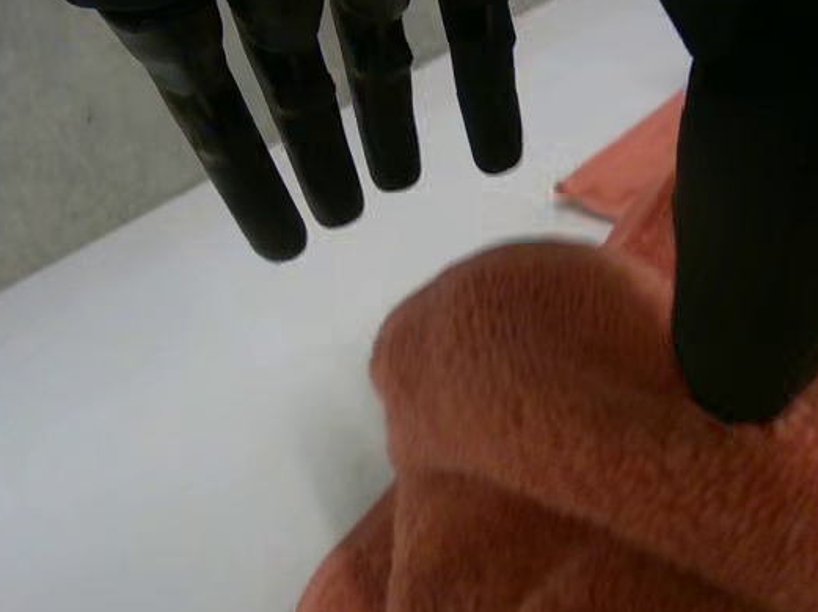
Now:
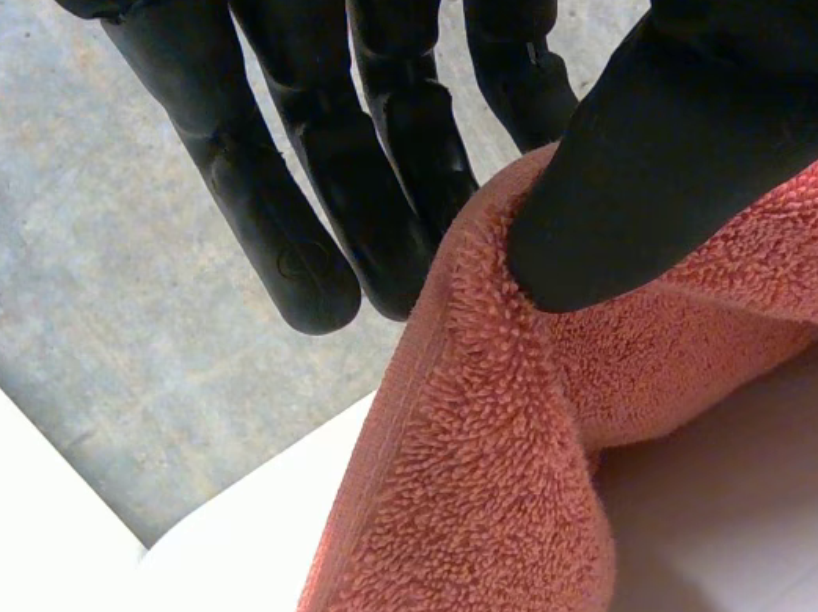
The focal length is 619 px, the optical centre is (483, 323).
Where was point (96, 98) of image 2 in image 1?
out of view
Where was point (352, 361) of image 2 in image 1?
[78, 198]
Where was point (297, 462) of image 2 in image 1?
[4, 311]
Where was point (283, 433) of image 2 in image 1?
out of view
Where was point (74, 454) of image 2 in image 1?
out of view
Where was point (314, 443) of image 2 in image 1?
[28, 290]
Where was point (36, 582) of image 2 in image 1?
out of view
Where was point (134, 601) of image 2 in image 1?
out of view
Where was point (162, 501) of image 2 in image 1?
out of view
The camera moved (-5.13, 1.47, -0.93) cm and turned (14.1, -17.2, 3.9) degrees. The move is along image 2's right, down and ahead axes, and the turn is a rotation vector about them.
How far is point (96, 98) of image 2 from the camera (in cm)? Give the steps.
Match in image 1: out of view, so can't triangulate
Depth ≈ 60.5 cm
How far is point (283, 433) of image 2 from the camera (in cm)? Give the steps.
Match in image 1: out of view, so can't triangulate
Depth ≈ 70.3 cm
